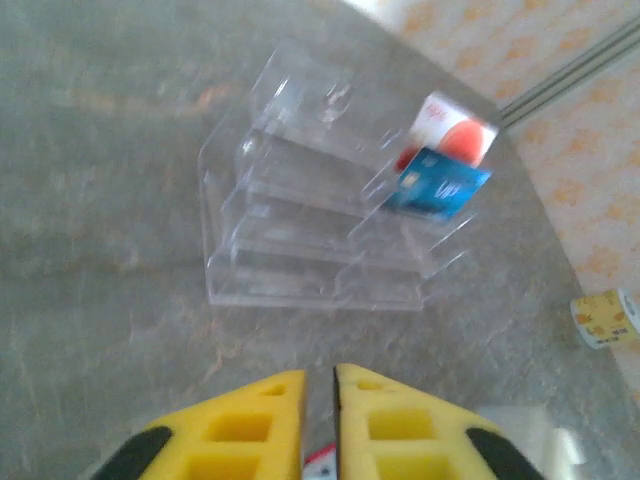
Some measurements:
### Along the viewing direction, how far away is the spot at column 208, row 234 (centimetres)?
Maybe 23.5 cm.

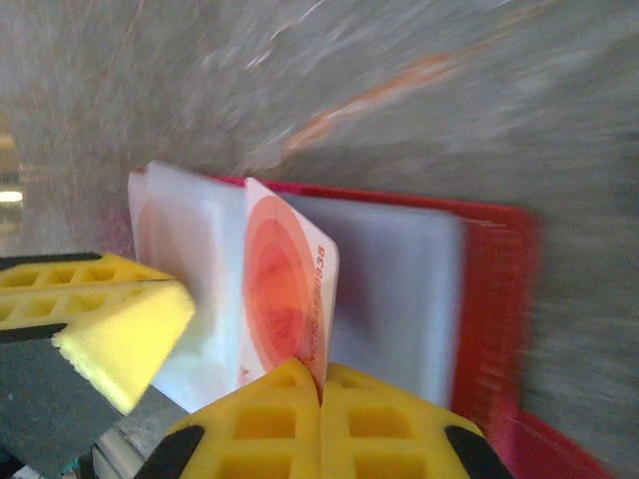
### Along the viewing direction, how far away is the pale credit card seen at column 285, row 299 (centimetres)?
Maybe 9.7 cm.

